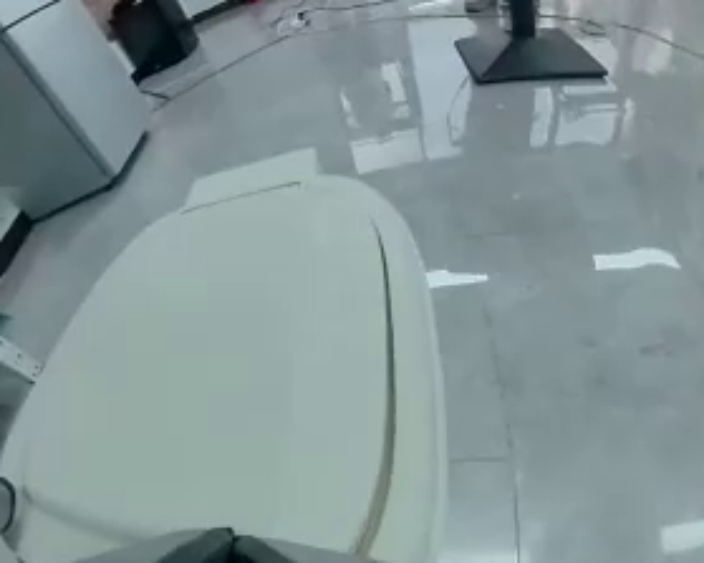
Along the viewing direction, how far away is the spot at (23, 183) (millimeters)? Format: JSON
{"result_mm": 1137}
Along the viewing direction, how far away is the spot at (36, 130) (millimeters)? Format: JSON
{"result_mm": 997}
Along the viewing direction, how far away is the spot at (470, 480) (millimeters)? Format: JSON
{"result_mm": 458}
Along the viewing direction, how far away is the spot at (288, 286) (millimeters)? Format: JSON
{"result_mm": 166}
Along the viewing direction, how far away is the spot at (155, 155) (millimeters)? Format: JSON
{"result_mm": 1325}
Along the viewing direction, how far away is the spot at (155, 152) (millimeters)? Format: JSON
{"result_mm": 1342}
